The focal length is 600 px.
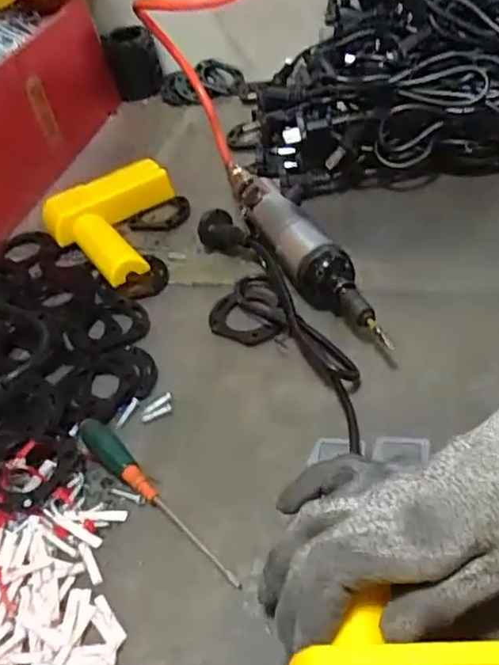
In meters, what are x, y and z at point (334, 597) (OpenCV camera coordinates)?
(0.035, 0.109, 0.233)

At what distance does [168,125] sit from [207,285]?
11.68 inches

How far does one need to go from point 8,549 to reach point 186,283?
0.780 ft

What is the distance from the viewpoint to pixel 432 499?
24.5 cm

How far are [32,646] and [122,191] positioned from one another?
0.392 metres

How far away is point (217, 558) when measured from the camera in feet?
1.055

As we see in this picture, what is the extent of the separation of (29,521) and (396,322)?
267mm

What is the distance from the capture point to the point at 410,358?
1.301 ft

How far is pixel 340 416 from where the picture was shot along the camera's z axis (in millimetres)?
375

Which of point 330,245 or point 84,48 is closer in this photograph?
point 330,245

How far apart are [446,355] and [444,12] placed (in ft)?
1.139

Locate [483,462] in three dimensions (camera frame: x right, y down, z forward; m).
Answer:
(0.103, 0.058, 0.248)

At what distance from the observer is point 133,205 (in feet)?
1.901

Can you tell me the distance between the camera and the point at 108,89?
2.562ft

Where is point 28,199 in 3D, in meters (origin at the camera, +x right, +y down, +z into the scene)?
(-0.211, -0.125, 0.638)

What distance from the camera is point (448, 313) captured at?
42.3 centimetres

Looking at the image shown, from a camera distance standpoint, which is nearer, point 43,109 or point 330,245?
point 330,245

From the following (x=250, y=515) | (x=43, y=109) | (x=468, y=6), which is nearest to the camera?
(x=250, y=515)

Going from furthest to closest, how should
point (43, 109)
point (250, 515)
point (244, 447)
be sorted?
point (43, 109)
point (244, 447)
point (250, 515)

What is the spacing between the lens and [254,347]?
0.428 m

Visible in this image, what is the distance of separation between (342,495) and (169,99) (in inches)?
23.28

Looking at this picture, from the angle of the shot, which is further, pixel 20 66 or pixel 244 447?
pixel 20 66

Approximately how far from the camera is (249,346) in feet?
1.415
